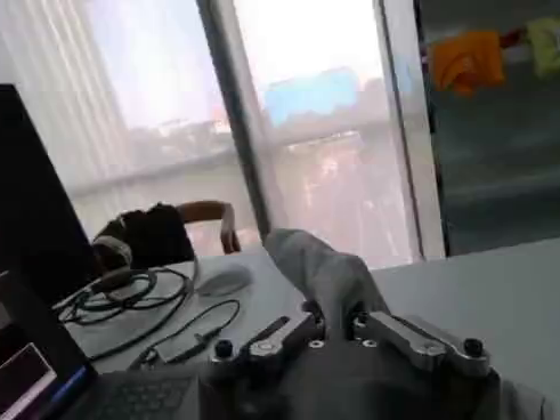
| depth to the surface at (51, 241) (m) | 0.65 |
| depth at the surface at (212, 298) (m) | 0.67 |
| estimated 3D distance, the surface at (514, 127) to the surface at (537, 237) (m) | 0.45 |
| the surface at (294, 56) camera range (m) | 1.62 |
| the surface at (505, 135) depth (m) | 1.35 |
| the surface at (316, 129) compared to the surface at (537, 237), nearer | surface at (537, 237) |
| the surface at (514, 127) z-depth (m) | 1.34 |
| 3D dist the surface at (212, 298) to the surface at (294, 56) (m) | 1.27 |
